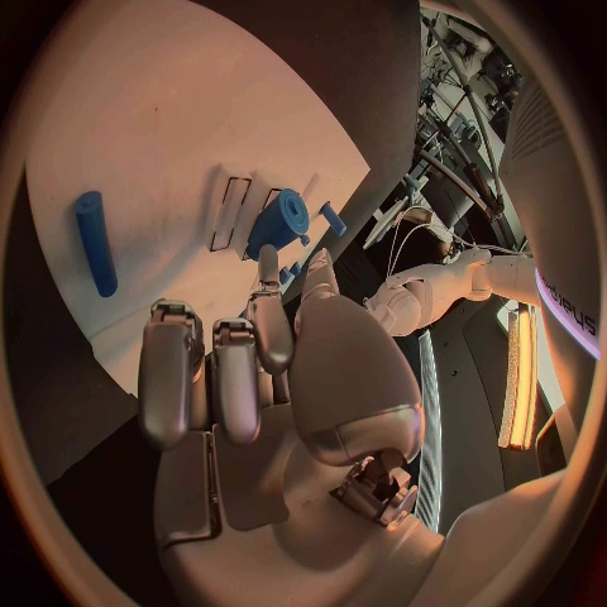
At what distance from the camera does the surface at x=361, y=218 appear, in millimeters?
505 mm
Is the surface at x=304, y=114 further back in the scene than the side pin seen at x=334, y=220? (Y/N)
N
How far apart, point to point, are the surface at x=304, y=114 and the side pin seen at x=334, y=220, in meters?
0.132 m
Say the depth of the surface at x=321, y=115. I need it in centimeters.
11.1 cm
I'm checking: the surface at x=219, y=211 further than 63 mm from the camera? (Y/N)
Y
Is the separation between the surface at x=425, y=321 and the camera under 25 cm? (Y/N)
N
